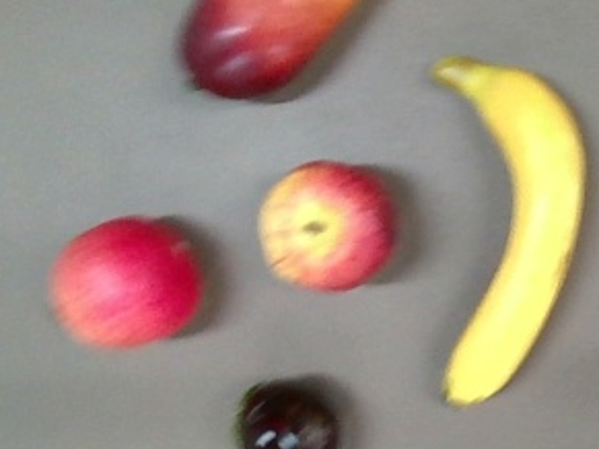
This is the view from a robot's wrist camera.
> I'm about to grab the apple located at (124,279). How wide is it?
82 millimetres
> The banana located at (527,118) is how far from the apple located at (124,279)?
230 millimetres
